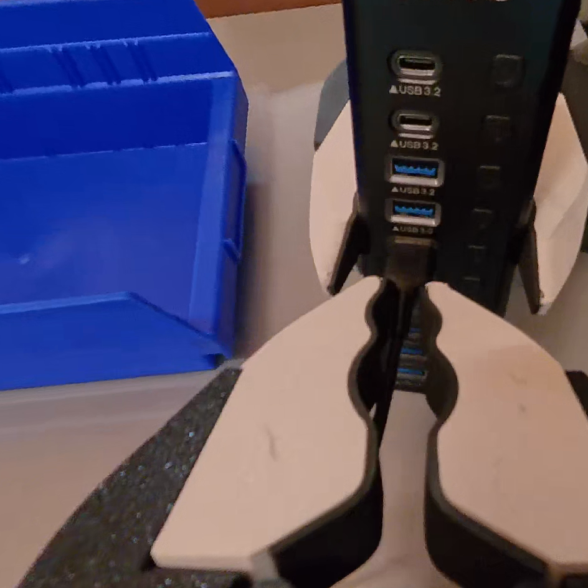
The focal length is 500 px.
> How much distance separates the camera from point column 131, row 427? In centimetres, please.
Close to 30.1 centimetres.
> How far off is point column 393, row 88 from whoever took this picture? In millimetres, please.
Around 119 millimetres.
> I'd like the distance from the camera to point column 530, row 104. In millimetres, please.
Maybe 110 millimetres.
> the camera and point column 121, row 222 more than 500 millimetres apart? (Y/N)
N
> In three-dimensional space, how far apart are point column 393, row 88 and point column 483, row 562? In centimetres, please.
Best guess: 10.2 centimetres.
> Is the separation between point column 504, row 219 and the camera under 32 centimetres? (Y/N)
Y
